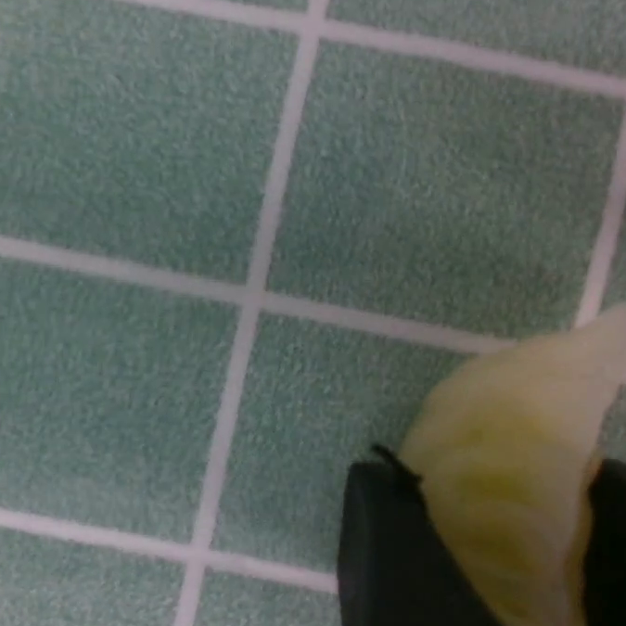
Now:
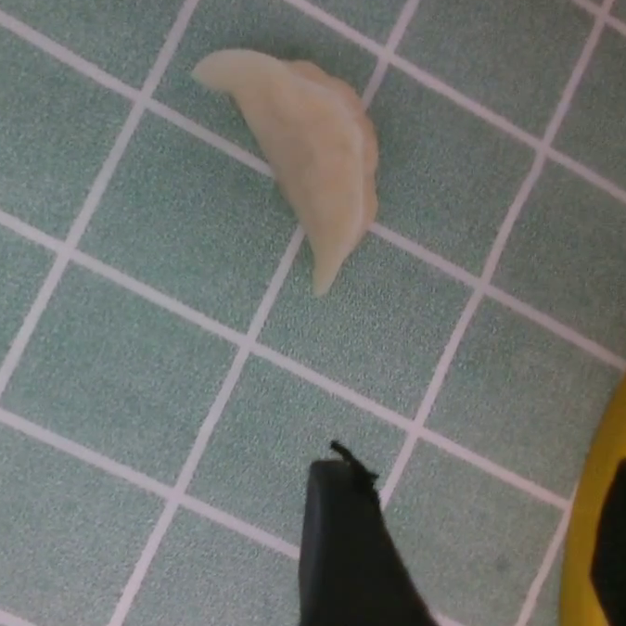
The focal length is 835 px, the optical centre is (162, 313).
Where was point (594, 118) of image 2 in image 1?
out of view
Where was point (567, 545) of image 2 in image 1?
out of view
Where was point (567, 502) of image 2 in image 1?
out of view
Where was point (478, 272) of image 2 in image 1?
out of view
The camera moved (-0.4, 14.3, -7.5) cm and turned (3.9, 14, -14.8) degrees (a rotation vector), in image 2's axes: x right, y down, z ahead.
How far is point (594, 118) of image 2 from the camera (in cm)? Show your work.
In image 1: out of view, so can't triangulate
Depth by eye ≈ 21.7 cm
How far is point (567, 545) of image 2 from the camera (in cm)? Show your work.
In image 1: out of view, so can't triangulate
Depth by eye ≈ 21.3 cm
